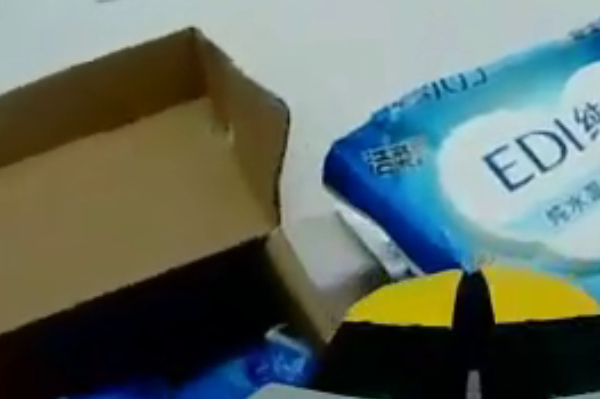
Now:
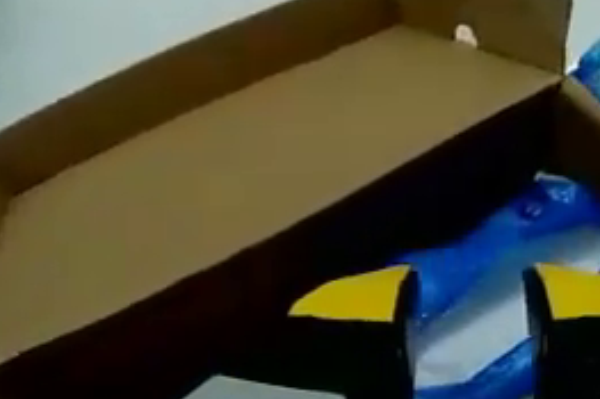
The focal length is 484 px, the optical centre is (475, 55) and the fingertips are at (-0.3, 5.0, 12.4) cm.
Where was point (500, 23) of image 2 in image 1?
[245, 135]
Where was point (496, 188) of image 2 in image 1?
[224, 333]
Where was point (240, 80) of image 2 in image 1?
[52, 140]
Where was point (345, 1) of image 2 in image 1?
[141, 66]
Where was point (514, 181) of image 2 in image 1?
[249, 332]
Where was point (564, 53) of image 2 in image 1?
[278, 196]
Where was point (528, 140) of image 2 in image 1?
[246, 293]
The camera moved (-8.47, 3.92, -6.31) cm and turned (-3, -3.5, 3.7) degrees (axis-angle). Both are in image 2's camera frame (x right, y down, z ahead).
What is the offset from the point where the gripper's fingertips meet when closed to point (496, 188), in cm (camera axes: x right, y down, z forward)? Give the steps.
Same point in image 1: (224, 333)
Lens distortion: too large to triangulate
Depth ≈ 21.0 cm
Right of the camera = (x − centre x) × depth / focal length = (496 − 475) × 21.0 / 484 = 0.9 cm
Down from the camera = (y − centre y) × depth / focal length = (188 − 55) × 21.0 / 484 = 5.8 cm
Offset = (right, down, depth) − fingertips = (0.9, 5.8, 21.0) − (-0.3, 5.0, 12.4) = (1.2, 0.8, 8.6) cm
Would closing now pinch that exact spot? no
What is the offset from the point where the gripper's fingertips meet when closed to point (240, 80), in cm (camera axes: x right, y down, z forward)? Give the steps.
Same point in image 1: (52, 140)
Lens distortion: too large to triangulate
Depth ≈ 26.4 cm
Right of the camera ≈ -14.0 cm
Down from the camera ≈ 1.5 cm
Offset = (right, down, depth) − fingertips = (-14.0, 1.5, 26.4) − (-0.3, 5.0, 12.4) = (-13.7, -3.5, 14.0) cm
Would closing now pinch that exact spot? no
